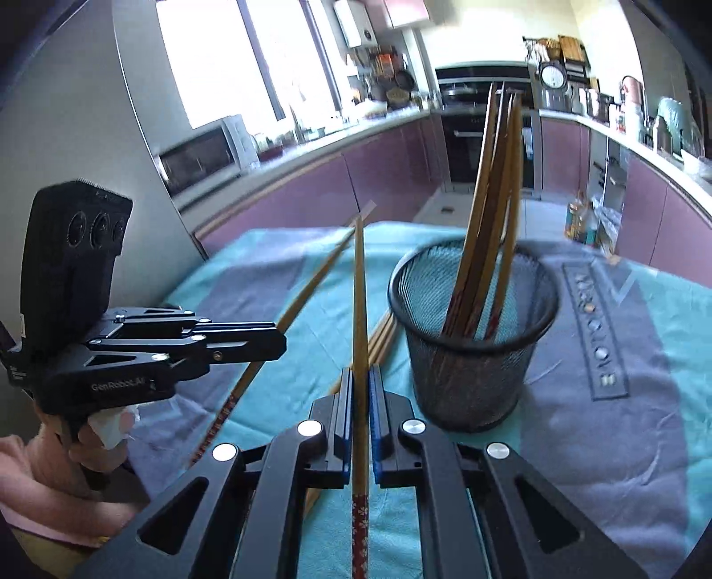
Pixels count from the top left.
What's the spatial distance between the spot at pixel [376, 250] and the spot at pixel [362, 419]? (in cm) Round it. 25 centimetres
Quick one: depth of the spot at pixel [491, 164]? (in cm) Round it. 13 centimetres
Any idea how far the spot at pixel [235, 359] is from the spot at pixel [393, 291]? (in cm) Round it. 9 centimetres
